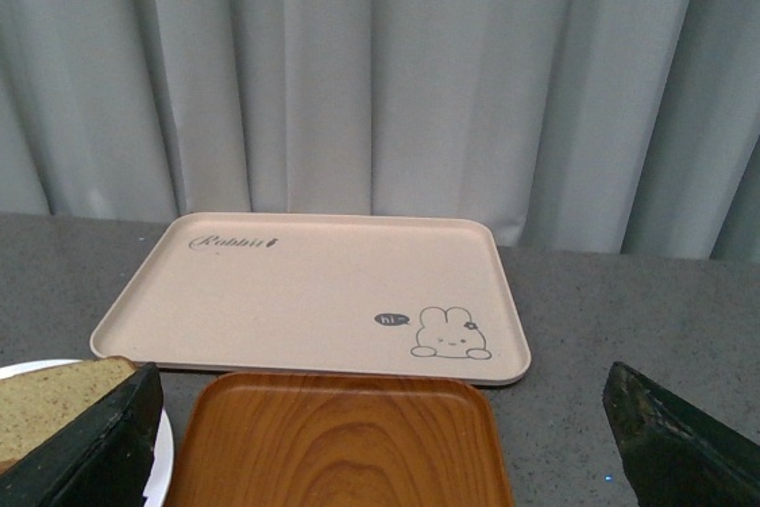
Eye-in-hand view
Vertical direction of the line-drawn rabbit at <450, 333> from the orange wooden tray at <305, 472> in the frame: up
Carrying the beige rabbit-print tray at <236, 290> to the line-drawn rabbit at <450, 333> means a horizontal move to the right in the frame.
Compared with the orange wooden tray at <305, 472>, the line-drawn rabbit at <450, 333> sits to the right in the photo.
